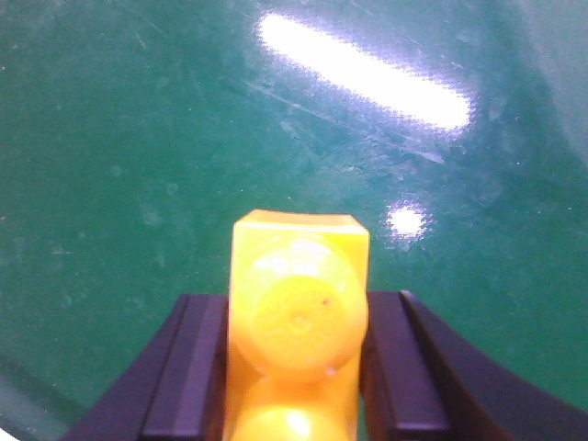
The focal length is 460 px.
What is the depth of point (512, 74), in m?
0.345
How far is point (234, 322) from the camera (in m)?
0.101
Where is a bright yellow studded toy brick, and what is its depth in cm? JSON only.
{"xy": [299, 268], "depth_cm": 9.8}
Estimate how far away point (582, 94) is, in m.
0.346
